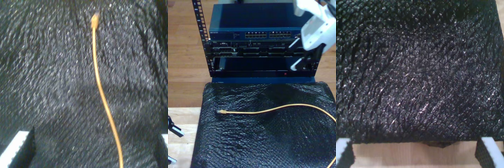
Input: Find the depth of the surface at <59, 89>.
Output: 44.8 cm
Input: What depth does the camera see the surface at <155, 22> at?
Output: 45.8 cm
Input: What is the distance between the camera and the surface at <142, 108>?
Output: 43.2 cm
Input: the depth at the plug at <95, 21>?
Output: 46.6 cm
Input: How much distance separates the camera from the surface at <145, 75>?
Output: 44.1 cm
